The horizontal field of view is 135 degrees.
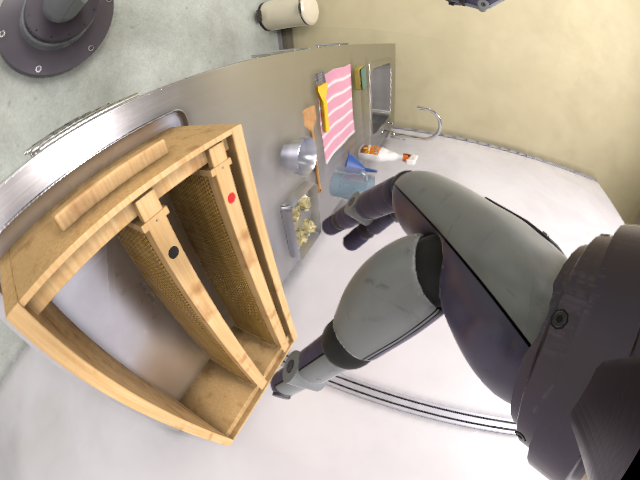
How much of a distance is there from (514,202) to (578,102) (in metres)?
1.099

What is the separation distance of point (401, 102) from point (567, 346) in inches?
81.63

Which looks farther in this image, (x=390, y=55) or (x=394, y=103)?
(x=394, y=103)

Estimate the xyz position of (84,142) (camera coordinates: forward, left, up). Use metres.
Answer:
(0.231, 0.293, 0.121)

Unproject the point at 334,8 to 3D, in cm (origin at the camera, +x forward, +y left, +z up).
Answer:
(144.2, -10.4, 165.6)

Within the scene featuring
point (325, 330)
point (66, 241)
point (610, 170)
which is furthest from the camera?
point (610, 170)

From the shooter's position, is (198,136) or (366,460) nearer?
(198,136)

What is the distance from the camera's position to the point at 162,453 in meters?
0.442

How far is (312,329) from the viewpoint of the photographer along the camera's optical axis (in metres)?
0.714

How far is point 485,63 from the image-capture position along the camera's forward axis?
1279 millimetres

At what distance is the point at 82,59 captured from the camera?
1.982 ft

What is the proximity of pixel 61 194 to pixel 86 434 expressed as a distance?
75.8 centimetres

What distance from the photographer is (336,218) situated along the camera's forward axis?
0.645 feet

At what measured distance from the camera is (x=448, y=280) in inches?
2.64

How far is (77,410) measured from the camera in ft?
1.573

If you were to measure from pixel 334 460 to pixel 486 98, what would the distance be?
2.065 metres

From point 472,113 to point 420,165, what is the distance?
73.1cm

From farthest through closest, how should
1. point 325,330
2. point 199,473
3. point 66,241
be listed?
point 199,473
point 66,241
point 325,330

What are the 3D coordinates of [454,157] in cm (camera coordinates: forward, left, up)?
(144.3, -80.9, 49.6)

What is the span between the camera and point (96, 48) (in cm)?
63.6

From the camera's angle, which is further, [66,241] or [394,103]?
[394,103]

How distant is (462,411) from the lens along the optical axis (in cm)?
48.5

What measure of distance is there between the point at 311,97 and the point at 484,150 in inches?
55.54
